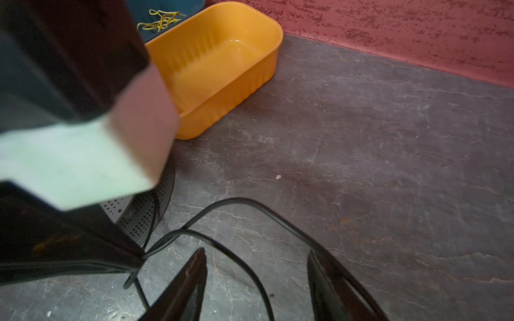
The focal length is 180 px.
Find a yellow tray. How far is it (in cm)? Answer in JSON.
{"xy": [215, 56], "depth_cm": 35.9}
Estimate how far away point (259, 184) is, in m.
0.248
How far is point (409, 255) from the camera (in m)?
0.201
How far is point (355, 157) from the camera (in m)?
0.254
